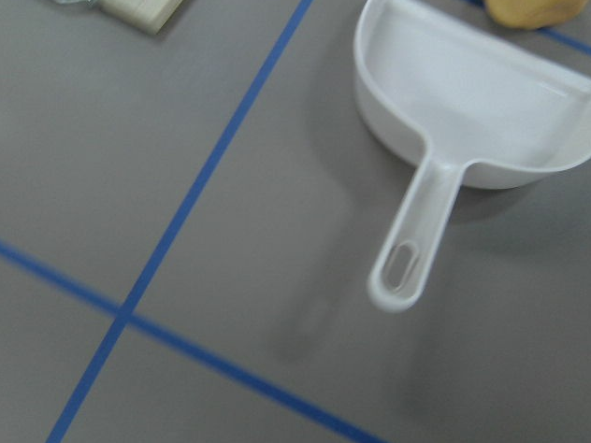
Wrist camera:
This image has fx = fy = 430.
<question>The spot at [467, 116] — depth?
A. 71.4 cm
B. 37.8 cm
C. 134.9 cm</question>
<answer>B. 37.8 cm</answer>
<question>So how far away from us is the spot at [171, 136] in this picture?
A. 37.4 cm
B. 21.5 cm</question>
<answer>A. 37.4 cm</answer>
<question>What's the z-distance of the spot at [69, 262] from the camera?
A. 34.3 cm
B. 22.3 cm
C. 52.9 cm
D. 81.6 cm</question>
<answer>A. 34.3 cm</answer>
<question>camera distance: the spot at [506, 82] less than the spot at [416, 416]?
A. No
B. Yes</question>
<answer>A. No</answer>
